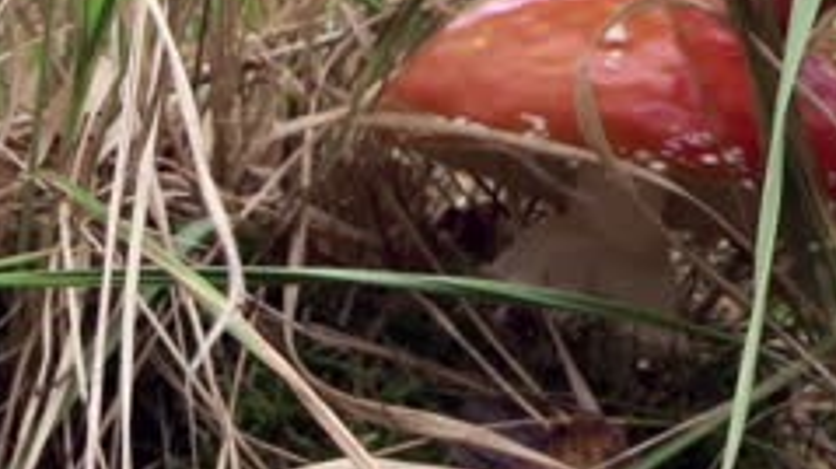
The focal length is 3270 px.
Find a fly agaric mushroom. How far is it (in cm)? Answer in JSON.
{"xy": [631, 113], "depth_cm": 74.5}
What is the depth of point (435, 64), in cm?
75.9
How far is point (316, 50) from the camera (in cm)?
83.1
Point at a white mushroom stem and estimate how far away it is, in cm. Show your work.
Position in the image: (599, 243)
Edge pixels: (491, 264), (669, 243)
Span in the image = sqrt((669 - 491)^2 + (264 - 243)^2) = 179 px
Physical span ≈ 4.4 cm
Depth = focal length * physical span / span in the image = 3270 * 4.4 / 179 = 80.4 cm
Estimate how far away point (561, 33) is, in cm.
75.8
